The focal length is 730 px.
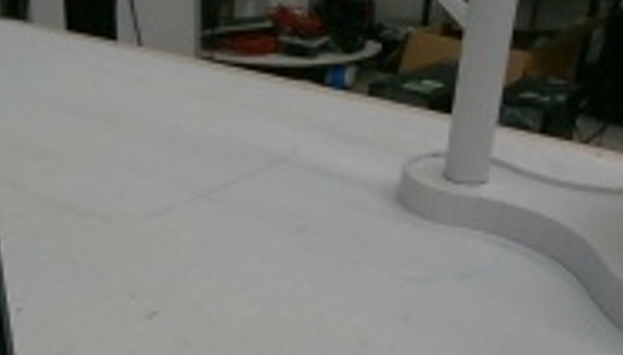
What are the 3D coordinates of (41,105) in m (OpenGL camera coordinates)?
(-0.171, 0.045, -0.458)

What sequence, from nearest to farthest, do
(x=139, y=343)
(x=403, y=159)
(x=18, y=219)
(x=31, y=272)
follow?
(x=139, y=343) < (x=31, y=272) < (x=18, y=219) < (x=403, y=159)

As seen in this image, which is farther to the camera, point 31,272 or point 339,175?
point 339,175

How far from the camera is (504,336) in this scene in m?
0.239

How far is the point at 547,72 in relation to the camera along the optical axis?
257.9 centimetres

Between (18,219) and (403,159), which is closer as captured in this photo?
(18,219)

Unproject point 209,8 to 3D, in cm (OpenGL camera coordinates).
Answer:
(-43.8, 71.5, -314.4)

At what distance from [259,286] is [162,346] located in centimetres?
5.0

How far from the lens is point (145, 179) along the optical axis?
35.2cm

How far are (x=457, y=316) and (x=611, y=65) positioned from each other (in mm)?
2650

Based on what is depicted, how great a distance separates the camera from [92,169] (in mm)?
360

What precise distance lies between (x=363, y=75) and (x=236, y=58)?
55.7cm

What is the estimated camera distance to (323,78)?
3059 millimetres

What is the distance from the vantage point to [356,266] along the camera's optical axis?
280 mm

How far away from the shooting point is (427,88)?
1.710 meters

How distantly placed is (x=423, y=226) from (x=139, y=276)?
0.409 ft

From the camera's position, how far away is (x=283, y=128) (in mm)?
435

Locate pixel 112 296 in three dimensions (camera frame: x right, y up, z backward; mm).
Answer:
(-70, -42, -249)

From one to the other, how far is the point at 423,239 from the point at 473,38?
0.086m

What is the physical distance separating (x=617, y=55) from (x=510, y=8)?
255.7 cm

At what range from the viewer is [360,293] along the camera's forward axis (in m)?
0.260

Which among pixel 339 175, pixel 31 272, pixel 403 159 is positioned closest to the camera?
pixel 31 272

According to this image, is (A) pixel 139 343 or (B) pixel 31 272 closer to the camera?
(A) pixel 139 343
